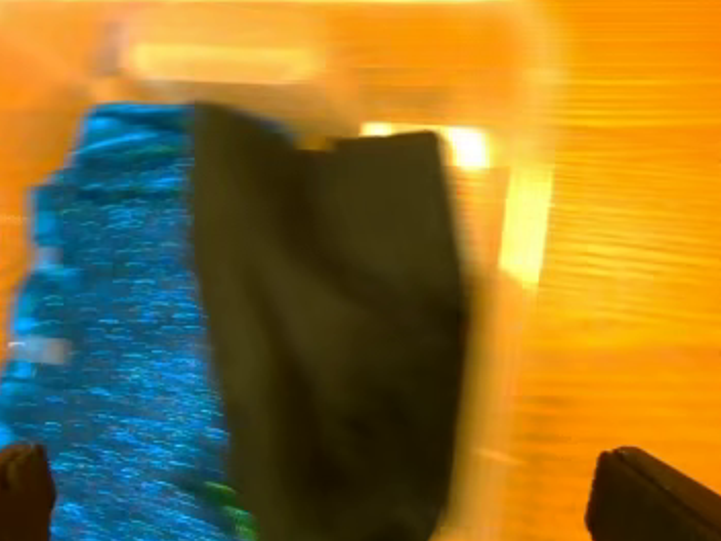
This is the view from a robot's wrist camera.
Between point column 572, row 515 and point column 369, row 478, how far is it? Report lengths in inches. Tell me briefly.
The distance is about 4.1 in.
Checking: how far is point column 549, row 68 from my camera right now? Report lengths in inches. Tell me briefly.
Its depth is about 8.6 in.
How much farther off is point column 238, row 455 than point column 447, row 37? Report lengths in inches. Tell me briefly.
Around 2.1 in, I think.
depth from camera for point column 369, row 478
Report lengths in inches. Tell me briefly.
Depth: 12.2 in.
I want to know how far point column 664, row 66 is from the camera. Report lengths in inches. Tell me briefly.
Point column 664, row 66 sits about 13.4 in away.
